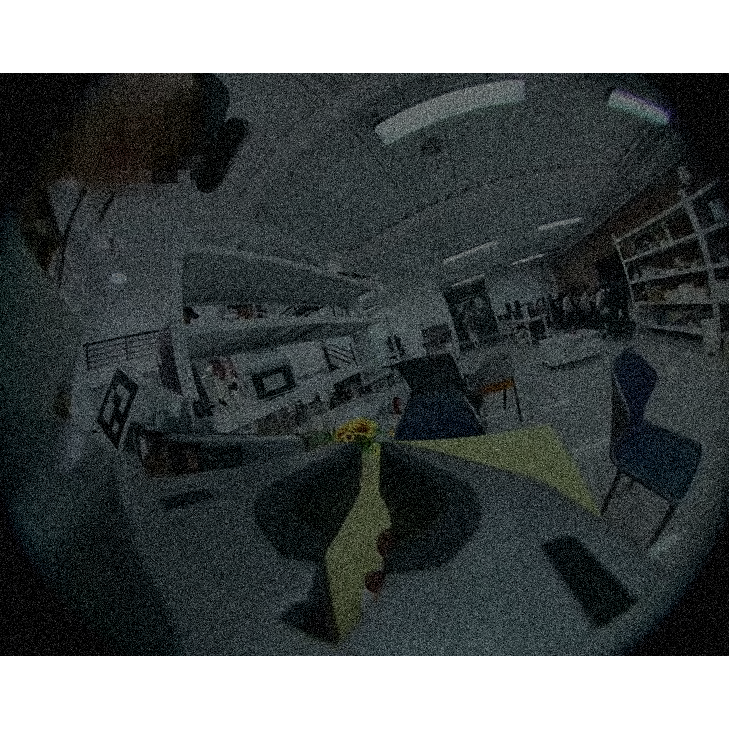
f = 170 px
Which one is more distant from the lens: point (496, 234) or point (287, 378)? Point (496, 234).
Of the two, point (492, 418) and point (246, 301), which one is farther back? Point (492, 418).
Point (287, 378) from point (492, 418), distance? 2.12 meters.
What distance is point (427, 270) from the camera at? 4.53 meters.
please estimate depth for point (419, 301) 5.31 meters.
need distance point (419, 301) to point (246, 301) 5.07 meters.
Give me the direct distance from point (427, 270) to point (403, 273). 0.77 meters.
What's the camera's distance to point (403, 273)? 4.45 meters.
